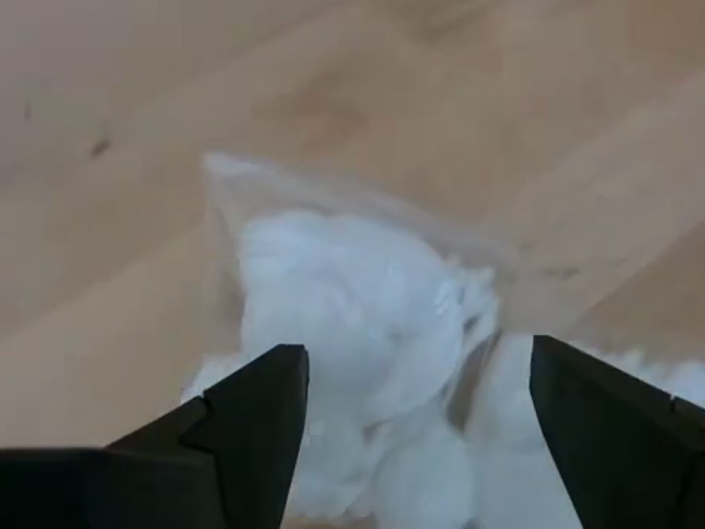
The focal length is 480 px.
1. Tell me the gap between the fingertips and the white packet near x=384, y=369. (Unit: centimeters)
2.1 centimeters
